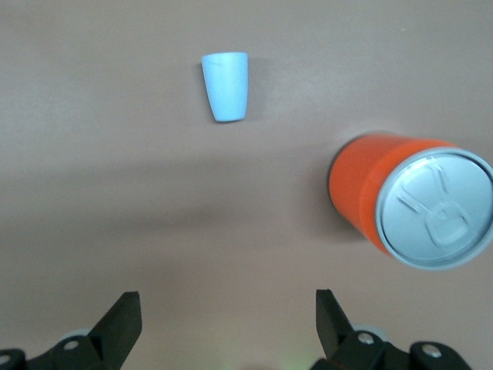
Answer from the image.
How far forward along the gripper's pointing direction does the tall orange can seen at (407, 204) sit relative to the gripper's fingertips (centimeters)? about 21.8 centimeters
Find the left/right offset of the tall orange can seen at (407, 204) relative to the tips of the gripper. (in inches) right 8.6 inches
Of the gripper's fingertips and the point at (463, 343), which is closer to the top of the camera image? the gripper's fingertips
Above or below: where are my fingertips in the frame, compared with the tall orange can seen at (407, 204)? below
